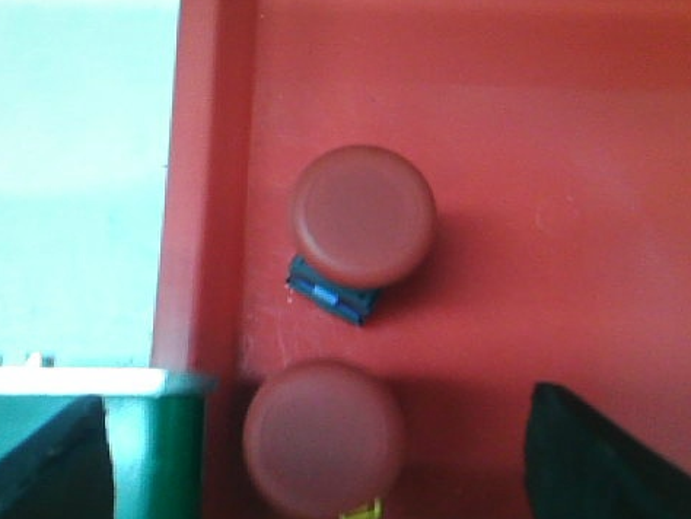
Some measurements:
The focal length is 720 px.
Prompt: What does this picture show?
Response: It shows a close view from a gripper of two round, red-capped parts lying in a red tray, with a green object beside it.

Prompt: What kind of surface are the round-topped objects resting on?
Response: They are resting on the smooth red floor of a tray or bin with a raised edge.

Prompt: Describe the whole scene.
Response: Two parts with round, reddish caps sit in a red tray, one showing a dark blue base and the other a bit of yellow at its lower edge. A green object with a pale top edge is at the lower left, beside a pale green surface outside the tray. Blurry dark gripper fingers show at the lower left and lower right.

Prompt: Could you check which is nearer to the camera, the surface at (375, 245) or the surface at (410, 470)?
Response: surface at (375, 245)

